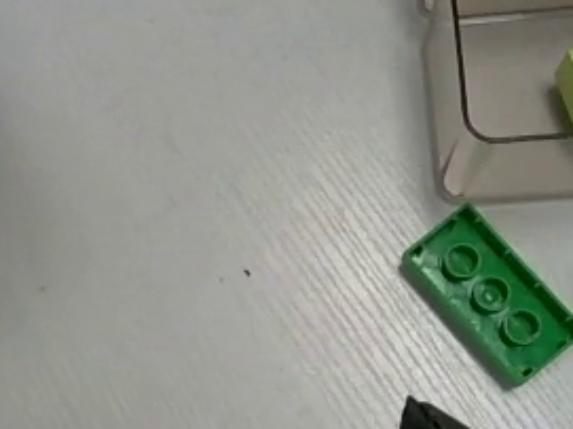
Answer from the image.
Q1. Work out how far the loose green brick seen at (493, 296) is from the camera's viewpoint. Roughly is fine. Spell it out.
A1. Thirty-one centimetres.

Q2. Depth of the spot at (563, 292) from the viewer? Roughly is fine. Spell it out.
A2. Thirty-two centimetres.

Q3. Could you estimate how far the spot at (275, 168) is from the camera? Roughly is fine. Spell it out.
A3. Thirty-four centimetres.

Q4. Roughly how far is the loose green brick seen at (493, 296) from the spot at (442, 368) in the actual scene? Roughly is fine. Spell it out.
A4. Three centimetres.

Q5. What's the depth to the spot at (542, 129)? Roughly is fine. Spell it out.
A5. Thirty-four centimetres.

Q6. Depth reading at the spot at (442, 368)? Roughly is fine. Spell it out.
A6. Thirty-one centimetres.

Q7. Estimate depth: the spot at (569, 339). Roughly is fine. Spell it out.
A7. Thirty centimetres.

